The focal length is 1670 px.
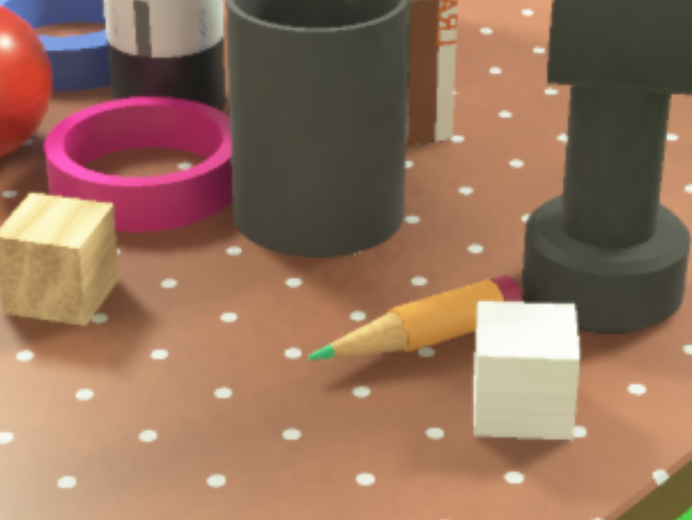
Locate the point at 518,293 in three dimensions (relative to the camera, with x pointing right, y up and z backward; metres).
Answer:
(0.072, -0.014, -0.693)

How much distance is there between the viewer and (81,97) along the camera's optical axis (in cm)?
88.7

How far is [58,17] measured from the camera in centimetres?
97.0

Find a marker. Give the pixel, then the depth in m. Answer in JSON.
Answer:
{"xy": [424, 320], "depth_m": 0.675}

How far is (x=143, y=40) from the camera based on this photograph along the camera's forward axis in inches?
32.74

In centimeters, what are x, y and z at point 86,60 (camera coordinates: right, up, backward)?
(-13.8, 10.6, -88.7)

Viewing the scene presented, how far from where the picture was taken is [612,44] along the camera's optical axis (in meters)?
0.634

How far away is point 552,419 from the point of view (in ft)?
2.061

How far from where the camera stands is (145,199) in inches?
29.83

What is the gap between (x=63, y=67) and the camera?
2.909ft

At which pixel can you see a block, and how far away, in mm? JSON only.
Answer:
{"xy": [525, 371], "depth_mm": 618}

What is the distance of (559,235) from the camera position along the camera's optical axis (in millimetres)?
695
